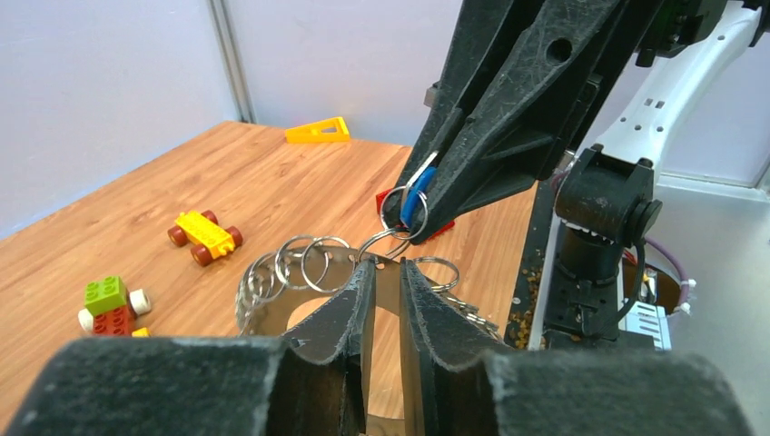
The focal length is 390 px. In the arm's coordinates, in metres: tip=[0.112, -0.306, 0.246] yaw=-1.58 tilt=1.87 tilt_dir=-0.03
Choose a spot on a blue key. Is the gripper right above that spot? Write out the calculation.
Blue key: at (423, 181)
Spot straight below the gripper: (388, 267)
Gap right in the image ≈ 0.014 m
Gap up in the image ≈ 0.005 m
Image right, in the arm's axes = (cos(yaw), sin(yaw)) = (cos(-1.58), sin(-1.58)) = (-0.009, -1.000)
Image up, in the arm's axes = (-sin(yaw), cos(yaw)) = (1.000, -0.009)
Move = gap right × image right + gap up × image up = 0.014 × (-0.009, -1.000) + 0.005 × (1.000, -0.009) = (0.005, -0.014) m
Goal = tip + move = (0.112, -0.306) + (0.005, -0.014) = (0.117, -0.320) m
Length of the move = √(0.005² + (-0.014)²) = 0.015 m
Lined up (within 0.02 m)? 0.015 < 0.02, so yes
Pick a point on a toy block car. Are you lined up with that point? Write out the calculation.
Toy block car: at (217, 241)
Spot straight below the gripper: (388, 267)
Gap right in the image ≈ -0.230 m
Gap up in the image ≈ 0.284 m
Image right, in the arm's axes = (cos(yaw), sin(yaw)) = (cos(-1.58), sin(-1.58)) = (-0.009, -1.000)
Image up, in the arm's axes = (-sin(yaw), cos(yaw)) = (1.000, -0.009)
Move = gap right × image right + gap up × image up = -0.230 × (-0.009, -1.000) + 0.284 × (1.000, -0.009) = (0.286, 0.227) m
Goal = tip + move = (0.112, -0.306) + (0.286, 0.227) = (0.398, -0.079) m
Length of the move = √(0.286² + 0.227²) = 0.365 m
Lined up (within 0.02 m)? 0.365 ≥ 0.02, so no
